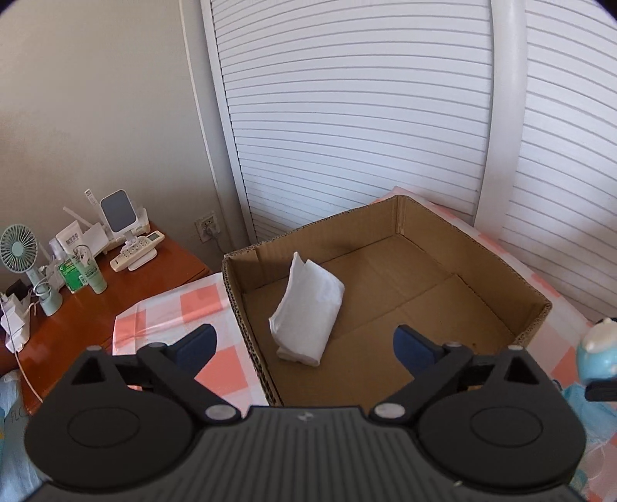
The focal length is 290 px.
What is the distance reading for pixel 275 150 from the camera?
73.7cm

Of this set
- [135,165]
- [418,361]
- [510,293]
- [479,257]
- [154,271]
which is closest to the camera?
[418,361]

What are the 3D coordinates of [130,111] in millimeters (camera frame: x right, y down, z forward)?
(-487, -411, 611)

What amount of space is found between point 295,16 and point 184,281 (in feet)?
1.94

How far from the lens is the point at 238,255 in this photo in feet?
1.03

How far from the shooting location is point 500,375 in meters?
0.07

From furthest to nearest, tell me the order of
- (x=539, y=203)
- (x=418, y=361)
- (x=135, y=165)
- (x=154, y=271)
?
(x=135, y=165), (x=154, y=271), (x=539, y=203), (x=418, y=361)

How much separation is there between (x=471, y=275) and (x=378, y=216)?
0.480 feet

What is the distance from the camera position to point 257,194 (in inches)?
36.07

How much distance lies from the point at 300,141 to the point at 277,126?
0.276ft

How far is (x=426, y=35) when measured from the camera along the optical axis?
328mm

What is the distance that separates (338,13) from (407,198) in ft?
1.28

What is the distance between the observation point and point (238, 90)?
2.282ft

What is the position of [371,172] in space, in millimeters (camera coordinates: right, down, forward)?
(140, -183, 575)

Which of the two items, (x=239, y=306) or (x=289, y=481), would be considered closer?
(x=289, y=481)

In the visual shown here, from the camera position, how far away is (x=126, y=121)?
619 mm

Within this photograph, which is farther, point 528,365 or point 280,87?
point 280,87

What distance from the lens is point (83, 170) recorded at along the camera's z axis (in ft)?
1.90

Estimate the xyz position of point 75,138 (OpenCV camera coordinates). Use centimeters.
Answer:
(-60.4, -31.7, 52.2)

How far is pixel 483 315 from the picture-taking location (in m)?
0.27

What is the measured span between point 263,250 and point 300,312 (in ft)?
0.30

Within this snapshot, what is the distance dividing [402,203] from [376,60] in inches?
11.16

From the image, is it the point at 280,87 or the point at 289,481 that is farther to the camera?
the point at 280,87
